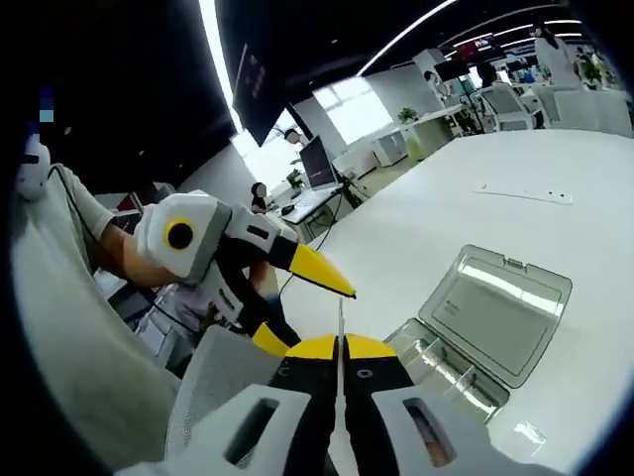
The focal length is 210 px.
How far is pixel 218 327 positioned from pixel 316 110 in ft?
15.22

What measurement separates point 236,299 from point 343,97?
5056mm

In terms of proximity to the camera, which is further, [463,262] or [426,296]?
[426,296]

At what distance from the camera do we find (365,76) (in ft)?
12.68

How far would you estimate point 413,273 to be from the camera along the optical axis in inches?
14.60

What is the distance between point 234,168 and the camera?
11.789ft

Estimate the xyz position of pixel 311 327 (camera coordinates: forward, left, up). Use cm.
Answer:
(40.1, 4.2, -17.6)

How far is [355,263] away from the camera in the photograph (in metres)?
0.52

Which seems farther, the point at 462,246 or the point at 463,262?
the point at 462,246

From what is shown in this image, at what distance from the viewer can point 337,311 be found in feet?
1.32

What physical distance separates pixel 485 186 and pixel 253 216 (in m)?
0.56

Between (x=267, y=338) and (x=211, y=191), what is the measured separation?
429.4 cm

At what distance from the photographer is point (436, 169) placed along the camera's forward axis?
749 millimetres

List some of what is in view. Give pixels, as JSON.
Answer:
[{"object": "thin clear divider", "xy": [341, 317]}]

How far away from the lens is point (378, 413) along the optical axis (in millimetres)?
46

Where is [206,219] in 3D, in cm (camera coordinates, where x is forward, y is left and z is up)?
(14.8, 10.2, 1.8)

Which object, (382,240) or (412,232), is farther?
(382,240)

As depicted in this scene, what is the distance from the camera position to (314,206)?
874 mm
